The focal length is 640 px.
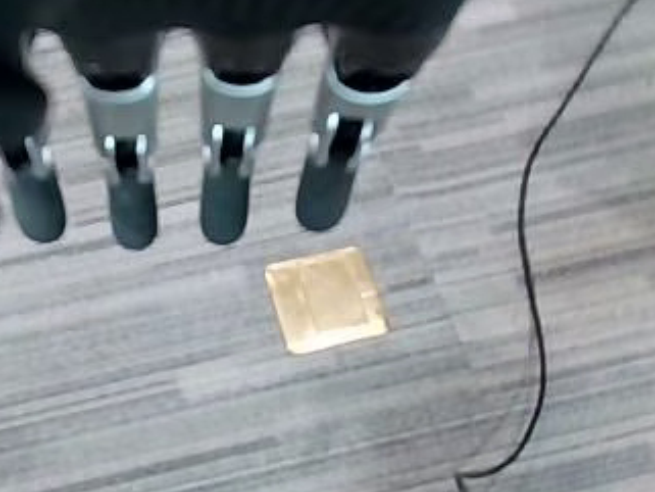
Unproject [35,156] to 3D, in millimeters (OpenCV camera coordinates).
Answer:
(-64, -21, 137)

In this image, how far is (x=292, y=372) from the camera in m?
0.619

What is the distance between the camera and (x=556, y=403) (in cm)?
63.5

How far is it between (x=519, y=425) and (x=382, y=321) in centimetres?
15.3

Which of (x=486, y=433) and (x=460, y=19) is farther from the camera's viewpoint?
(x=460, y=19)

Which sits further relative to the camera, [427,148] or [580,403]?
[427,148]

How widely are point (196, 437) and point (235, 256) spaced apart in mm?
199

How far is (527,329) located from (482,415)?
0.101m

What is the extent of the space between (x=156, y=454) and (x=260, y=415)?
0.343 feet

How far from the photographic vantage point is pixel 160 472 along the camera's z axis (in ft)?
1.805

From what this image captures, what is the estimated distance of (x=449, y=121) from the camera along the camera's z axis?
2.595 ft

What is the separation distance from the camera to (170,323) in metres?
0.627

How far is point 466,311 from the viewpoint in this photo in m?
0.673

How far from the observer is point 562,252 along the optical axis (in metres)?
0.719

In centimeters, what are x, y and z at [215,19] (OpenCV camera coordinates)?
(-1.5, -2.9, 8.7)

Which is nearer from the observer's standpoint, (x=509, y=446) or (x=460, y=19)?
(x=509, y=446)

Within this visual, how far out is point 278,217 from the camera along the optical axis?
707 mm

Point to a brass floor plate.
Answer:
(327, 305)
